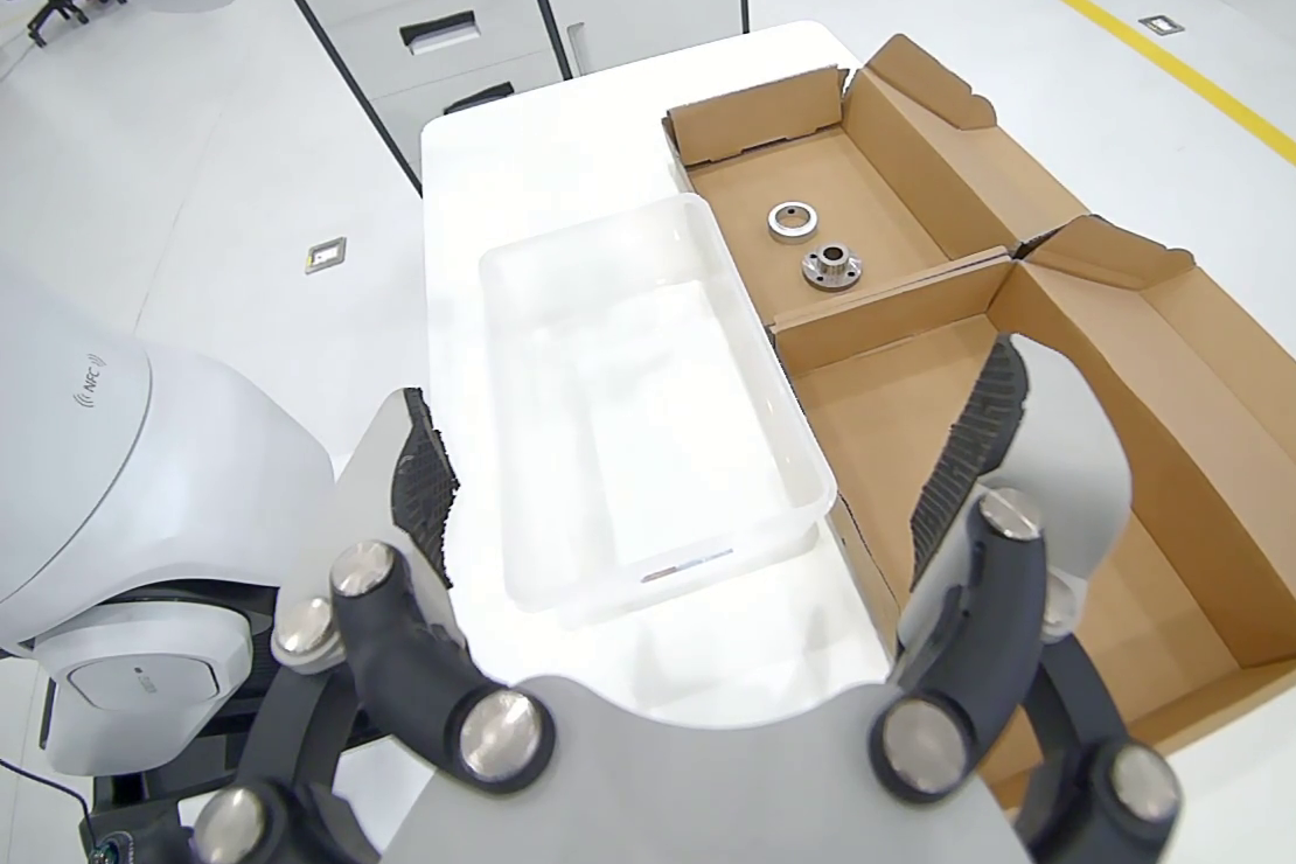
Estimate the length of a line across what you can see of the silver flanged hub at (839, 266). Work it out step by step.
Real span ≈ 5.5 cm
Opposite edges: (802, 266), (861, 266)
Span in pixels = 861 − 802 = 59 px
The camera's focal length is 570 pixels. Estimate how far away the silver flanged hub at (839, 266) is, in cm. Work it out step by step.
Depth = focal length × real span / span in pixels = 570 × 5.5 / 59 = 53.1 cm
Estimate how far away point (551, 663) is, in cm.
37.9
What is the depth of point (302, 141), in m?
1.926
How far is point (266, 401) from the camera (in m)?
0.465
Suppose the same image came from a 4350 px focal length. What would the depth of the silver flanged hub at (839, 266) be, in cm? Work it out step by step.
Depth = focal length × real span / span in pixels = 4350 × 5.5 / 59 = 405.5 cm
